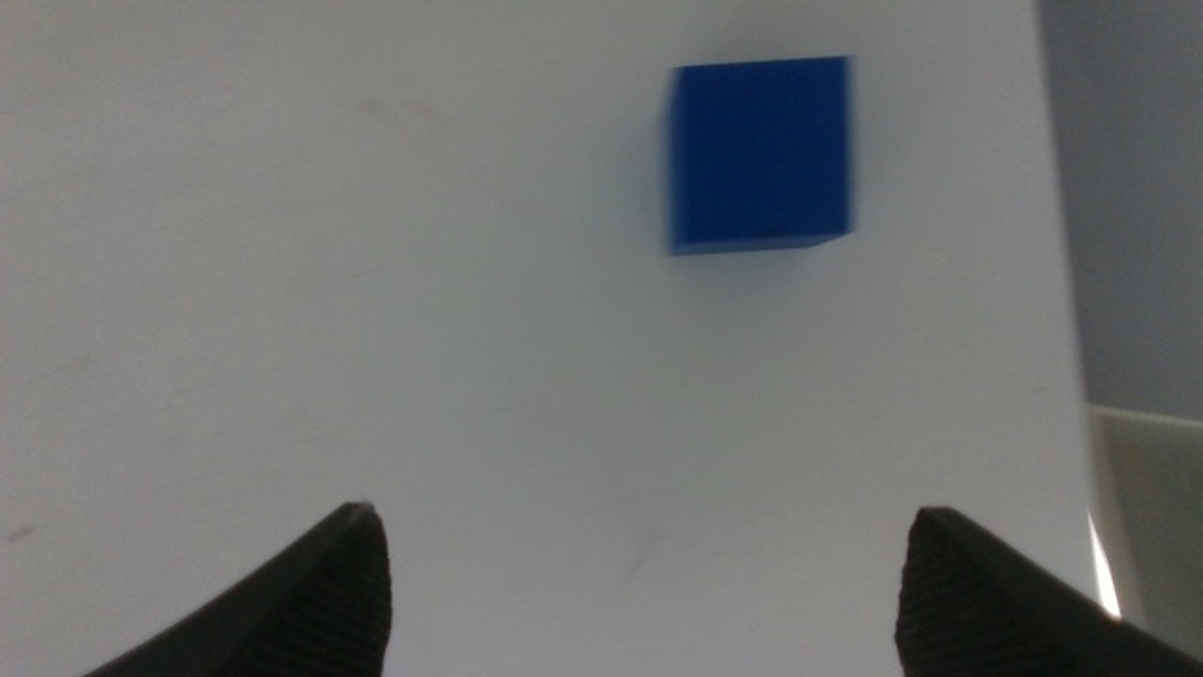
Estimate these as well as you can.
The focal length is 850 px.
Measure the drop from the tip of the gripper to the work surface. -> about 0.174 metres
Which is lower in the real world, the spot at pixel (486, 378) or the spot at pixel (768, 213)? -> the spot at pixel (486, 378)
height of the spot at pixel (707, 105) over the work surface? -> about 0.050 metres
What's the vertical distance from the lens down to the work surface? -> about 0.293 metres
